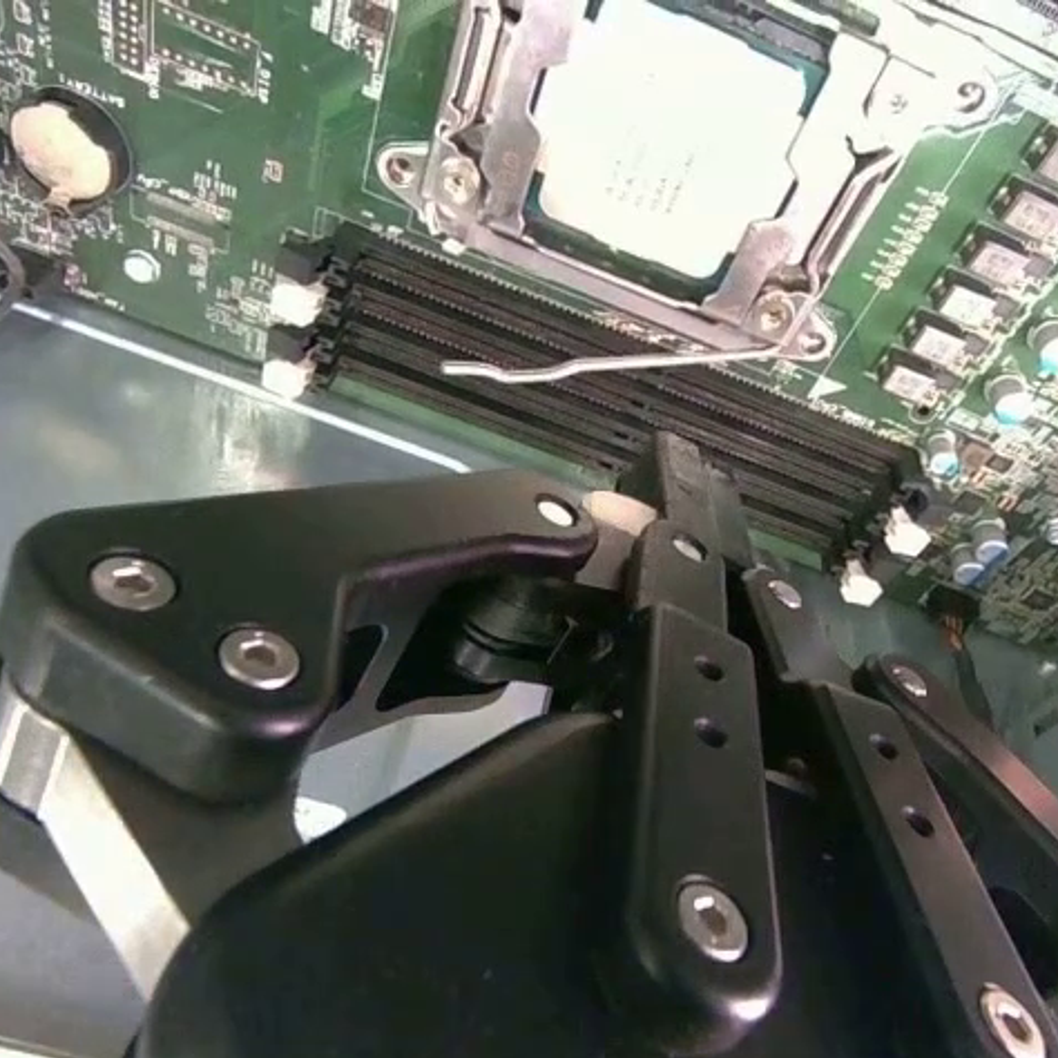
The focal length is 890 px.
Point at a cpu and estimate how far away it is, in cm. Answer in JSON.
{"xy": [668, 135], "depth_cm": 16.3}
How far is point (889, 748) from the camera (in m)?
0.095
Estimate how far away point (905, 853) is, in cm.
7.8
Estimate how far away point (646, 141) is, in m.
0.164
